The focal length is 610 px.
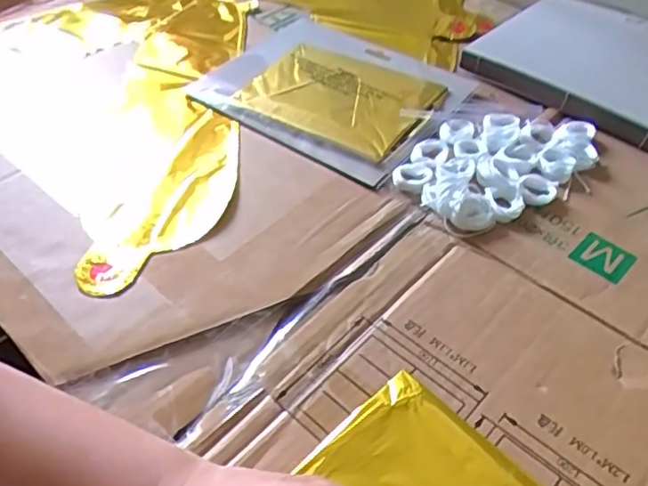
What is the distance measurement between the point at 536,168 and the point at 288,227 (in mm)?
193

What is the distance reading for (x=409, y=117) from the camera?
0.502 meters

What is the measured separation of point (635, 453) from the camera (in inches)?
12.14

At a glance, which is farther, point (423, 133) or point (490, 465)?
point (423, 133)

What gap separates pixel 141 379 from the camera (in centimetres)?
34.2

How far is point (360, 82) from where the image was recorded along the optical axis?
21.42 inches

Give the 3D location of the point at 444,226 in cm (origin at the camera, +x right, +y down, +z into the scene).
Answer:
(8.2, -1.1, 41.7)

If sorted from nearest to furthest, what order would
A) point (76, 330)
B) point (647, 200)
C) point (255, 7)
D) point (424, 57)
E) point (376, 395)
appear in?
point (376, 395)
point (76, 330)
point (647, 200)
point (424, 57)
point (255, 7)

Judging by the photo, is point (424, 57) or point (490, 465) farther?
point (424, 57)

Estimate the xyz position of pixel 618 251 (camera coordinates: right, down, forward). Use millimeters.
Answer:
(196, 6, 409)

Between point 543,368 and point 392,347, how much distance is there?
0.085 metres

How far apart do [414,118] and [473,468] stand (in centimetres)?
29.6

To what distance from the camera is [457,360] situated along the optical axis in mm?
348

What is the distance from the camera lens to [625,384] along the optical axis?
33.6 cm

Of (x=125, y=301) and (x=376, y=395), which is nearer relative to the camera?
(x=376, y=395)

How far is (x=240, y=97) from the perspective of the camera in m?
0.521

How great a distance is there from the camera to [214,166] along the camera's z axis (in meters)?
0.464

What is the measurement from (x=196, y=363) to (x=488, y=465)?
165mm

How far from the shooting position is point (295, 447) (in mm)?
316

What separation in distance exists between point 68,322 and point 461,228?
25.6 cm

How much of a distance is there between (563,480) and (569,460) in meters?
0.011

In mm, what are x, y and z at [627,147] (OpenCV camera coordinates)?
(243, -77, 493)

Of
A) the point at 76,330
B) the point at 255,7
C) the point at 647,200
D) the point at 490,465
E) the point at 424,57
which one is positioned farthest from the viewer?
the point at 255,7
